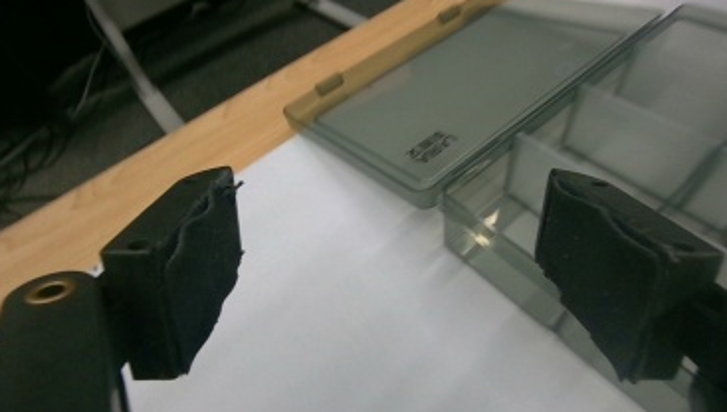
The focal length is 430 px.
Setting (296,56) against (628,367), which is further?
(296,56)

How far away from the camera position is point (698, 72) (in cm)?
21.2

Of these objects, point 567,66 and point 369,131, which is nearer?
point 369,131

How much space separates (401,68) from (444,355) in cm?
20.0

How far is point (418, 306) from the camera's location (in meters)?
0.19

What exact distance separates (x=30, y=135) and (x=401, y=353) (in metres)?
1.72

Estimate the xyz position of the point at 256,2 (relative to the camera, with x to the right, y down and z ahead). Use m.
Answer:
(-0.462, -0.878, 1.860)

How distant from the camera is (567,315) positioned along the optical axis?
163mm

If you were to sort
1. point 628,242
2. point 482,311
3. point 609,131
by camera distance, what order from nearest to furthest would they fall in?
1. point 628,242
2. point 482,311
3. point 609,131

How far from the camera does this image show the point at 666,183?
201mm

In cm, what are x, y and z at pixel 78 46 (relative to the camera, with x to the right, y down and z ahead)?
(-105.4, -59.0, 157.7)

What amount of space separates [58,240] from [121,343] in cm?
25.4

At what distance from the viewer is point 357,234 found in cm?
22.3

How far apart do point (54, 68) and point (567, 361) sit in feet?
6.31

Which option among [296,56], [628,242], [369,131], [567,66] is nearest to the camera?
[628,242]

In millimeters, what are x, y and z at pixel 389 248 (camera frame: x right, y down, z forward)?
(13, 21, 215)

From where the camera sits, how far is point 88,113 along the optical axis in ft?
4.86

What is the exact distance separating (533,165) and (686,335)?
0.13 metres

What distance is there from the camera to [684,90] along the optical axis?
0.721ft

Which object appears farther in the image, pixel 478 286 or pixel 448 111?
pixel 448 111

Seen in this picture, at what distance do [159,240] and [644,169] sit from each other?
0.22m

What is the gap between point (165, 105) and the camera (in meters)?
1.42

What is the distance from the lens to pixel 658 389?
0.15 metres
